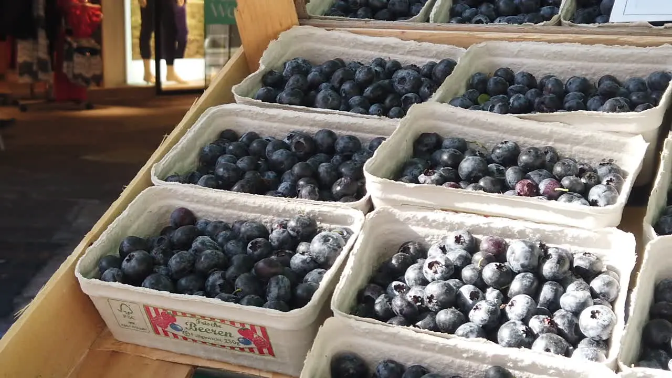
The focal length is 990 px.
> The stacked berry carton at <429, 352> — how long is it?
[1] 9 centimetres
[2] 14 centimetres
[2] 14 centimetres
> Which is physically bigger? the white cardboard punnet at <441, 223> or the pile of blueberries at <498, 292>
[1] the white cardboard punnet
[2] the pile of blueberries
[1] the white cardboard punnet
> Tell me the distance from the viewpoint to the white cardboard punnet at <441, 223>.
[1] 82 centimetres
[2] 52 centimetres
[2] 52 centimetres
